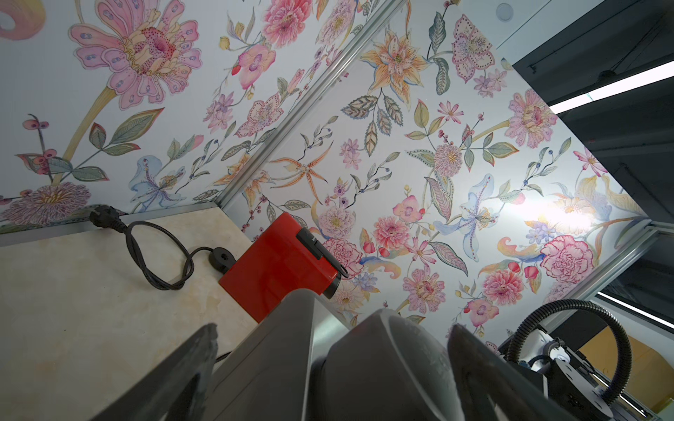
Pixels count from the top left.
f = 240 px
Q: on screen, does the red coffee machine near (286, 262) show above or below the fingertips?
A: In the picture, the red coffee machine near (286, 262) is above the fingertips.
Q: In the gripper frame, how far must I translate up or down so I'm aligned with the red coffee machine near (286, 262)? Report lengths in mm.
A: Shift 248 millimeters down.
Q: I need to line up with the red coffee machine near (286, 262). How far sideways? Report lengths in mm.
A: 103 millimeters left, roughly.
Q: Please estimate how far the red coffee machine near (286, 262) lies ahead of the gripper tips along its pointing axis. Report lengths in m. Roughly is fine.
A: 0.34 meters or so.
